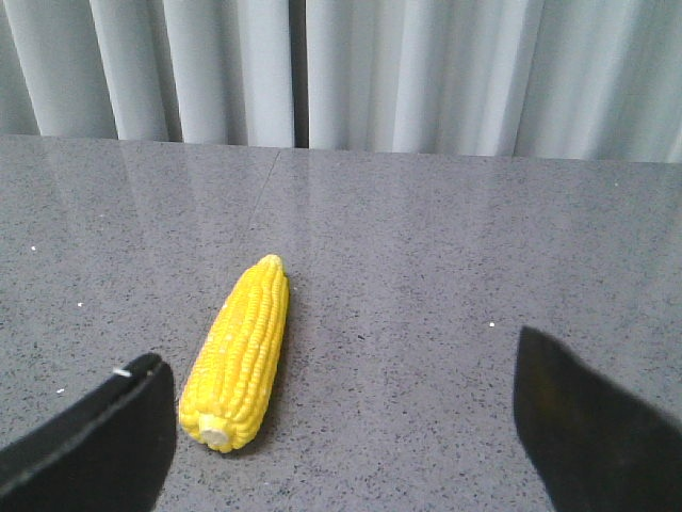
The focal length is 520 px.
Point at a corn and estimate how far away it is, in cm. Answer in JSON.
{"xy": [226, 394], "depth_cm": 30.3}
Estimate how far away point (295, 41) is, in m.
0.66
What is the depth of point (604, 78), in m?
0.64
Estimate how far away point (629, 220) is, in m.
0.56
